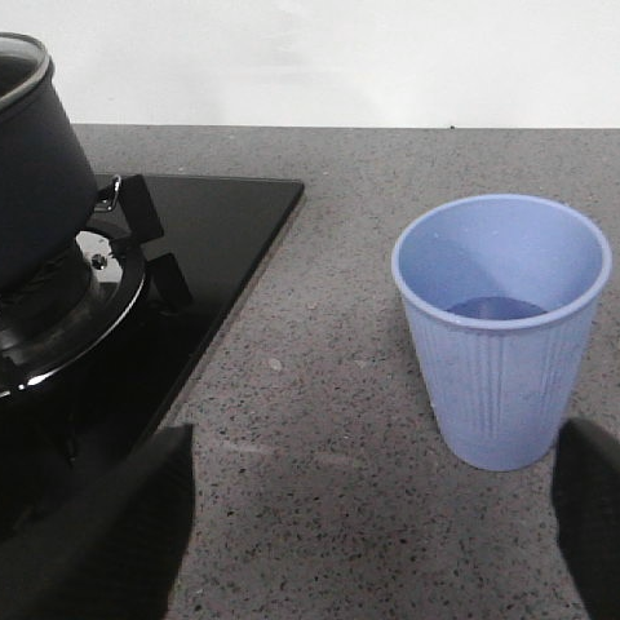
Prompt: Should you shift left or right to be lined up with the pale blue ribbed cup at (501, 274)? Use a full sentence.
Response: Aligning the TCP with the pale blue ribbed cup requires a shift to the right.

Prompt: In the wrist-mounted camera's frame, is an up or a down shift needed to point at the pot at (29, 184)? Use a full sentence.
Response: Pointing the TCP at the pot means moving it in the image up.

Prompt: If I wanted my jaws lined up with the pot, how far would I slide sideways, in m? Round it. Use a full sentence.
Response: To be in line with the pot, the fingertips should slide 0.18 m to the left.

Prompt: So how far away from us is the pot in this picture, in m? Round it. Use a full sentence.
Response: From the viewpoint of this photo, the pot is 0.33 m away.

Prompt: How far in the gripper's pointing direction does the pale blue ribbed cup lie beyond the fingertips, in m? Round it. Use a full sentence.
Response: Only counting the approach direction, the pale blue ribbed cup is forward of the fingertip plane by 0.18 m.

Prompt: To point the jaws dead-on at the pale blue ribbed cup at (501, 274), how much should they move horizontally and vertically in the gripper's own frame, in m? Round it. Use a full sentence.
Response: In the gripper frame, pointing the fingers straight at the pale blue ribbed cup at (501, 274) calls for a shift of 0.06 m to the right and 0.02 m down.

